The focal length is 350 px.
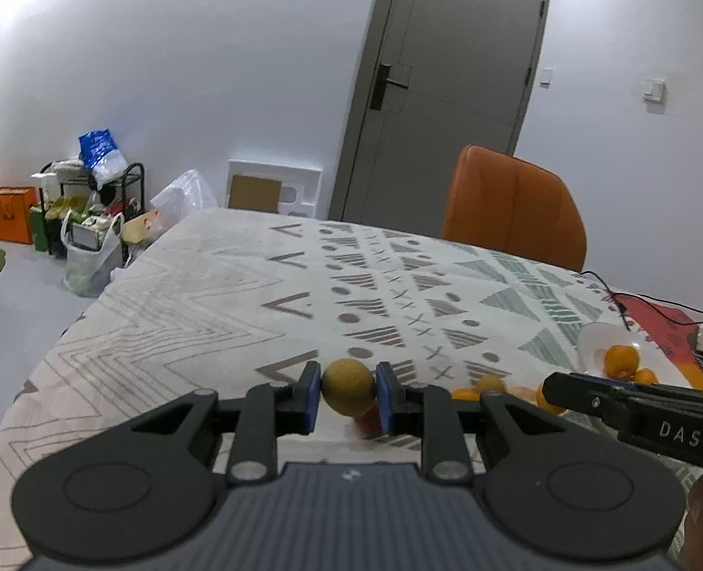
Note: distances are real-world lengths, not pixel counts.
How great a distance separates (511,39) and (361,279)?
1761mm

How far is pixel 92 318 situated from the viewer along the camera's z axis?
8.56 inches

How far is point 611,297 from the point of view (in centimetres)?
47.3

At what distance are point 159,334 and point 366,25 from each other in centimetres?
161.3

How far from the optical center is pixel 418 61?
1.351 meters

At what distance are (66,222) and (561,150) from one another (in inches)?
89.06

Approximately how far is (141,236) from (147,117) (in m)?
0.608

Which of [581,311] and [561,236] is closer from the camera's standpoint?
[581,311]

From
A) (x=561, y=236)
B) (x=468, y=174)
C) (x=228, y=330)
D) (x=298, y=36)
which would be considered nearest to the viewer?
(x=228, y=330)

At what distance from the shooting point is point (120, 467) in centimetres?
5.0

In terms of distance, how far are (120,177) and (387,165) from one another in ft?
4.364

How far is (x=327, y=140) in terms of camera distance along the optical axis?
1524mm

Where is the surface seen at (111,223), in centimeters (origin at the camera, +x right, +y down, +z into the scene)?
(-104.2, -27.2, 121.4)

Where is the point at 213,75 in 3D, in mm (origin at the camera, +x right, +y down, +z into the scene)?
(-644, -983, 1296)

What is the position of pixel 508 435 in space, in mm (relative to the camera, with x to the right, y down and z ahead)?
(37, 35, 69)

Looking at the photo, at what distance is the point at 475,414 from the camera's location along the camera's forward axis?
9.1 centimetres

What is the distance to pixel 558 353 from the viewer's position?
308 mm

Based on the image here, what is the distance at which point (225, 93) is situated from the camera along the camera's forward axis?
1351mm

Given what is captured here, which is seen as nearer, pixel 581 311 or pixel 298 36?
pixel 581 311

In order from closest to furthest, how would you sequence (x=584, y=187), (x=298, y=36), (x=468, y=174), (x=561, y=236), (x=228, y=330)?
(x=228, y=330) → (x=468, y=174) → (x=561, y=236) → (x=584, y=187) → (x=298, y=36)

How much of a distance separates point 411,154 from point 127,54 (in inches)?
61.55

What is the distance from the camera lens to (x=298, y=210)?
1.652m

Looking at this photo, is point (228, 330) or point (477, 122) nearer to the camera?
point (228, 330)
